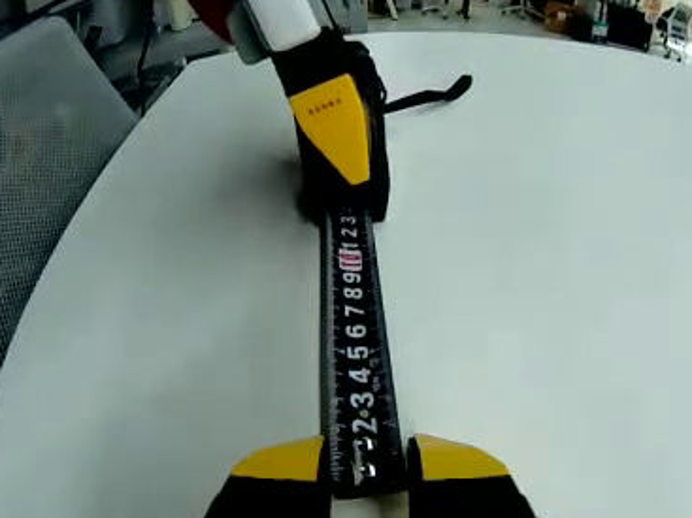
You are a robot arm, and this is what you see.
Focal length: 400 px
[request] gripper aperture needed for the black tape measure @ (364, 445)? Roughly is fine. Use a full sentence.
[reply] To fit around the black tape measure @ (364, 445), the fingers should spread 2cm.
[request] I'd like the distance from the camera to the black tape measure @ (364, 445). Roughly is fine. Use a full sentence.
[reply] The distance from the camera to the black tape measure @ (364, 445) is 11cm.
